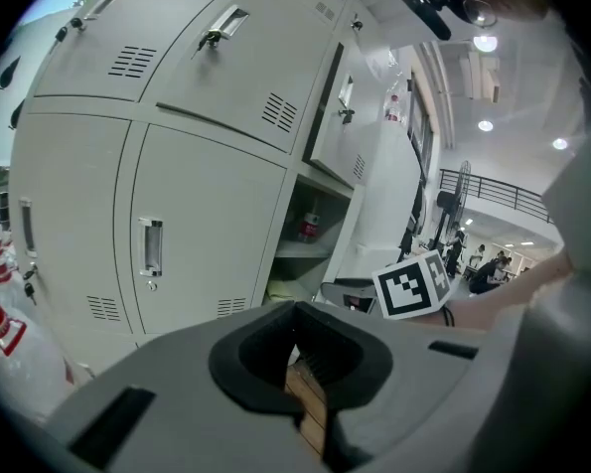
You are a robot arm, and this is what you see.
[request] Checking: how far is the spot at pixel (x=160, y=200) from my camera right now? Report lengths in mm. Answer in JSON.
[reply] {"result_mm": 190}
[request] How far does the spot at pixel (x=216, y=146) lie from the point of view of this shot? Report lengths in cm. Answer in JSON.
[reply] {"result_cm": 21}
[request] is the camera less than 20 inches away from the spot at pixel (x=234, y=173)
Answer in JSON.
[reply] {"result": true}
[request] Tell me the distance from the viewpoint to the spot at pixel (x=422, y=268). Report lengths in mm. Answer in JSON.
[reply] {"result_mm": 134}
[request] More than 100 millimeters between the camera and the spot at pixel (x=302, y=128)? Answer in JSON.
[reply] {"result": true}
